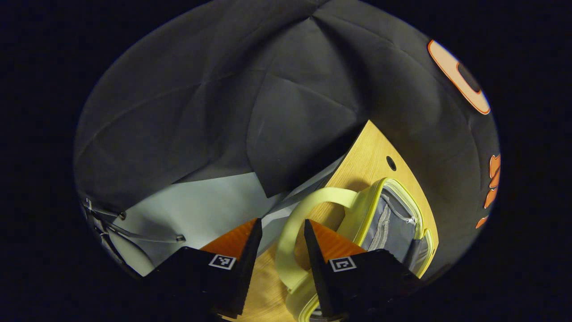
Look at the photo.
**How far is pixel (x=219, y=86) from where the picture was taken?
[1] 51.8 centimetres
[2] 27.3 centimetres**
[2]

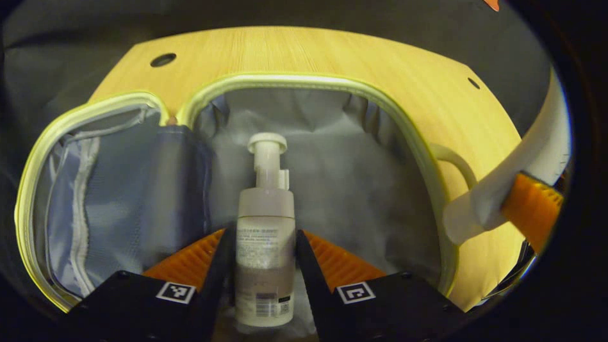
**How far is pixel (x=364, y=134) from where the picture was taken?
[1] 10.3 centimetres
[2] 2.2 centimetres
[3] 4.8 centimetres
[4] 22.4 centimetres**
[4]

